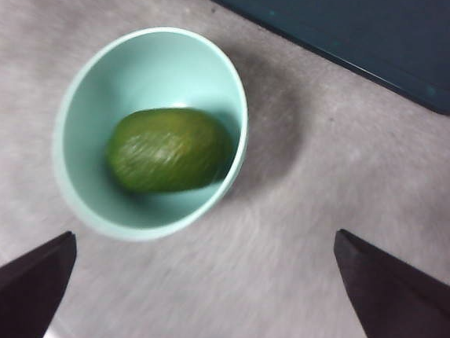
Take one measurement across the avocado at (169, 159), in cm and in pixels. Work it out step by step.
Actual span ~ 4.9 cm
Endpoints: (169, 108), (169, 192)
Span in the image = 192 - 108 = 84 px
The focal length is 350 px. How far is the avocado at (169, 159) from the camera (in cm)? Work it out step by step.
Distance = focal length * actual span / span in the image = 350 * 4.9 / 84 = 20.4 cm
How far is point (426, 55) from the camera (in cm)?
20.4
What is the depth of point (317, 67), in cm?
22.8
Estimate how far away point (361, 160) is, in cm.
20.9
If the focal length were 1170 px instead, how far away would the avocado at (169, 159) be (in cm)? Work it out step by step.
Distance = focal length * actual span / span in the image = 1170 * 4.9 / 84 = 68.2 cm
